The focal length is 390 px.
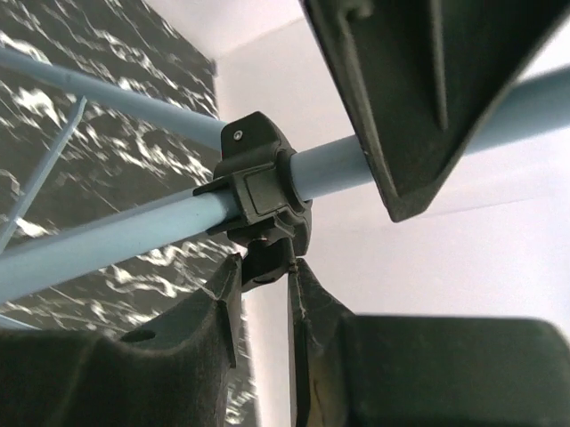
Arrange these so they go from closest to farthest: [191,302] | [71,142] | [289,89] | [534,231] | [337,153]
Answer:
[191,302]
[337,153]
[71,142]
[534,231]
[289,89]

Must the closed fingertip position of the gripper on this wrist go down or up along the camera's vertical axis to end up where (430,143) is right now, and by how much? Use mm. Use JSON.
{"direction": "up", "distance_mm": 41}

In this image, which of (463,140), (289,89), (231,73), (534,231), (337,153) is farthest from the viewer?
(231,73)

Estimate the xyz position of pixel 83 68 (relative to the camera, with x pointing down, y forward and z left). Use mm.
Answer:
(-164, 432, 227)

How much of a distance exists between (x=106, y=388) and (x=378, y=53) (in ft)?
0.305

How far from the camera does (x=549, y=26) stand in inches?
3.70

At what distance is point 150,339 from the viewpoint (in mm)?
69

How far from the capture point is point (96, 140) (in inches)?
16.74

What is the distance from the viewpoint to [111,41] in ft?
1.614

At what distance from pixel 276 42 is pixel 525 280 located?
1.912ft

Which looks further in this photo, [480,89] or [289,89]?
[289,89]

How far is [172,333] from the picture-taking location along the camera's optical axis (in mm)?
73

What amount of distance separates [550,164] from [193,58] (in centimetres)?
58.9

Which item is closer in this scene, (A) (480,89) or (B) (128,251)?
(A) (480,89)

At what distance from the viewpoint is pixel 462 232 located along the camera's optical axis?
561 millimetres

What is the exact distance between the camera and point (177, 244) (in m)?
0.510

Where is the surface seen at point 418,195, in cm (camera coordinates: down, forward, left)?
(-0.6, 13.1, -4.5)

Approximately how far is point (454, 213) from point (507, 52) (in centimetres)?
50.7

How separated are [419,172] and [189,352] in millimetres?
91

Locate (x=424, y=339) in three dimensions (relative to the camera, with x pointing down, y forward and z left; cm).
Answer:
(1.1, 3.3, -1.2)

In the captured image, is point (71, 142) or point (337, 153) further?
point (71, 142)

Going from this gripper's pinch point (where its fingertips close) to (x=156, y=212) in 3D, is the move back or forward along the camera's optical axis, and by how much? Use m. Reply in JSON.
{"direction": "back", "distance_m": 0.018}

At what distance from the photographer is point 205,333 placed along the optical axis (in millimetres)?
82

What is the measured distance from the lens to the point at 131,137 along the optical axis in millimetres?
480

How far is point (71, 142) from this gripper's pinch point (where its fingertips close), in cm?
33.4

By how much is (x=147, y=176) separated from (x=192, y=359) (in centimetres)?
45.3

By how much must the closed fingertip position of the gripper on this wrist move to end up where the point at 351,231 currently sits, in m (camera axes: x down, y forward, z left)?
(0.010, 0.471, -0.114)
